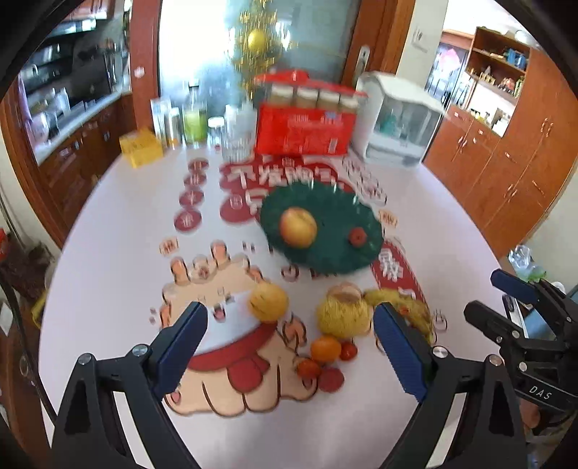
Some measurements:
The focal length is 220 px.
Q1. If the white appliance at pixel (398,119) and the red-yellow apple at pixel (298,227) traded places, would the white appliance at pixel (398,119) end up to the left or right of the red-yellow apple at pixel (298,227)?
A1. Left

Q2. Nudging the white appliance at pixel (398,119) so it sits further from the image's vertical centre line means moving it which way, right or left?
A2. Right

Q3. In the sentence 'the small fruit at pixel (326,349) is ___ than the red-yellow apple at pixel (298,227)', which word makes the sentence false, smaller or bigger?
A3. Bigger

